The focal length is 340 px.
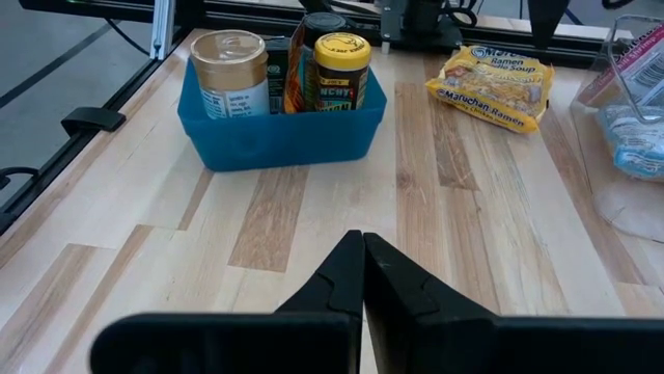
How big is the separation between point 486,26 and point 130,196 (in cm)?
58.5

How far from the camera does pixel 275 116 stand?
0.942 ft

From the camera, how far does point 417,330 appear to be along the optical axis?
2.24 inches

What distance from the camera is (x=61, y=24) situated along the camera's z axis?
2.29 metres

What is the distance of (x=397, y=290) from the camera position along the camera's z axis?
0.222 ft

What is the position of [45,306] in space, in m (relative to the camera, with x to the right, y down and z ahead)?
(-0.201, 0.083, 0.234)

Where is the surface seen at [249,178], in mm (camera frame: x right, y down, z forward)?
(-80, -10, 327)

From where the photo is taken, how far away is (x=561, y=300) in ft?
0.85

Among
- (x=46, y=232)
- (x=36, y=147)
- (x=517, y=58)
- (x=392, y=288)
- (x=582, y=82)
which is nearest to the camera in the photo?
(x=392, y=288)

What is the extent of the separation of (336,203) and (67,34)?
2.77m

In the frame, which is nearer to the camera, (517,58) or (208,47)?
(208,47)

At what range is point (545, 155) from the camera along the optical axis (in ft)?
1.23

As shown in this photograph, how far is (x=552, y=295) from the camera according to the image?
26.2cm

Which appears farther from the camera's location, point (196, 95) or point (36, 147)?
point (36, 147)

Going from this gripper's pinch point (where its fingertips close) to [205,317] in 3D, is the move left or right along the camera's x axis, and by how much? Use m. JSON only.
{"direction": "left", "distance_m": 0.024}

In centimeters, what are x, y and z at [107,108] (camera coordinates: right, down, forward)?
(-26.0, -9.2, 38.7)

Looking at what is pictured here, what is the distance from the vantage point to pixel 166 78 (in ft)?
1.43

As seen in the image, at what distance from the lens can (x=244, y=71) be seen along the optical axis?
10.31 inches

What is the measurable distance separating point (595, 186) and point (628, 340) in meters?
0.39

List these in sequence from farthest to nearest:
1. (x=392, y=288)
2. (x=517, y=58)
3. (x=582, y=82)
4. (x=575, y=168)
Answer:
(x=582, y=82) > (x=517, y=58) > (x=575, y=168) > (x=392, y=288)

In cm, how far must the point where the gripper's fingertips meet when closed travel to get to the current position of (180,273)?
20.0

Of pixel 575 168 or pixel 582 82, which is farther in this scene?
pixel 582 82

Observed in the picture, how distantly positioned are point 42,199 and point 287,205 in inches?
8.53

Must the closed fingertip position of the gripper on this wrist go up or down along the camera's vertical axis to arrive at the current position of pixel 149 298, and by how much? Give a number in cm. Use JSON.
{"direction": "down", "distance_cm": 6.1}

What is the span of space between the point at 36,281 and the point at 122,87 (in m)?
0.26

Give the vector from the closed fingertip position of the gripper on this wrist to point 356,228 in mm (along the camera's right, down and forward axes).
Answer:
(11, 16, 186)

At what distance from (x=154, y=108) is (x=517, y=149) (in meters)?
0.42
